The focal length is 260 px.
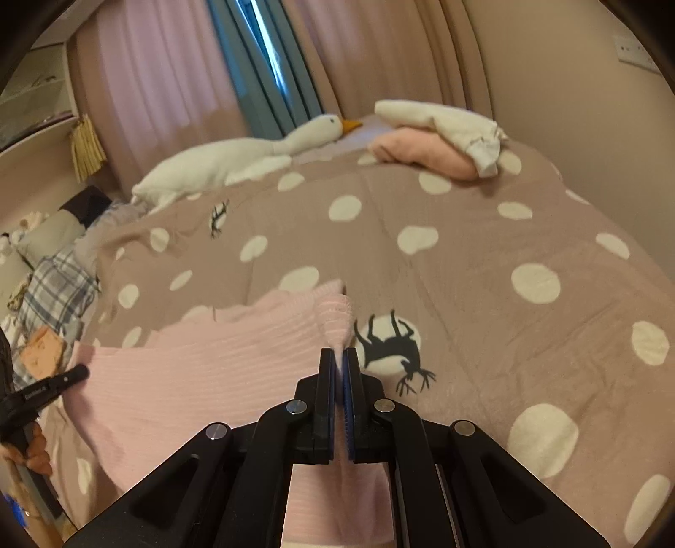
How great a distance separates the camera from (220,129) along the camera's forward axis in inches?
42.96

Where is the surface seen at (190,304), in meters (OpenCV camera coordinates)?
(-0.278, 0.027, 0.439)

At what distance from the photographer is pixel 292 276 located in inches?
15.82

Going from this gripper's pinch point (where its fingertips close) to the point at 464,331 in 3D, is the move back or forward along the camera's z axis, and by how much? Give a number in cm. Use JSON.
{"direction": "forward", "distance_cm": 11.2}

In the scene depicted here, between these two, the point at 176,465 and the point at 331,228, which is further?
the point at 331,228

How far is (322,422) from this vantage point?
2.93 inches

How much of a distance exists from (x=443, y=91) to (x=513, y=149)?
2.812ft

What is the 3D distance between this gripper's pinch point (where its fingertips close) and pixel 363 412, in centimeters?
5.3

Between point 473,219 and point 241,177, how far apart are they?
62.4 cm

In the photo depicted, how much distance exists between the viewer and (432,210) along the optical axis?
0.422 m

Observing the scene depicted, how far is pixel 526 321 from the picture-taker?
220 mm

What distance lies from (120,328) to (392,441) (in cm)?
67.2

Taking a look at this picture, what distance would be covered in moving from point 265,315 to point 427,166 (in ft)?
1.378

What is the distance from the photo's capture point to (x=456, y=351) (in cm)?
22.7

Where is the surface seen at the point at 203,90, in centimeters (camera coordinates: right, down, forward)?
(-70.7, -105.4, 94.0)

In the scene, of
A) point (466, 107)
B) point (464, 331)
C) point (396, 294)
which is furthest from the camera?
point (466, 107)

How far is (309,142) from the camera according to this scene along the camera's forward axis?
0.847m

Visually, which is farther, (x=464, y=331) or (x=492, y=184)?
(x=492, y=184)

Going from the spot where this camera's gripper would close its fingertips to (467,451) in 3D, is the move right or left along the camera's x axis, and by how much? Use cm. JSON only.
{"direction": "right", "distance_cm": 3.5}

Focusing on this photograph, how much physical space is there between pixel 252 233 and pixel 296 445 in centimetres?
52.6

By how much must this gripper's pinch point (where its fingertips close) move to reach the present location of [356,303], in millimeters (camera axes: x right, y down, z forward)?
(22, -20, 185)

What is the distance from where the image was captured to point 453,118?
1.230 feet

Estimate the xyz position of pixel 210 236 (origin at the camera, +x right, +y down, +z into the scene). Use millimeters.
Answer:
(-314, -133, 581)

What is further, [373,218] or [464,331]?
[373,218]

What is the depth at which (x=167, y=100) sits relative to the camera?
93.2 cm

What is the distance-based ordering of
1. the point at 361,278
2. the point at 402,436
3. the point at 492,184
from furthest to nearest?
the point at 492,184 → the point at 361,278 → the point at 402,436

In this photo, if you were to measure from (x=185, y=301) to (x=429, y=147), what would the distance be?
22.08 inches
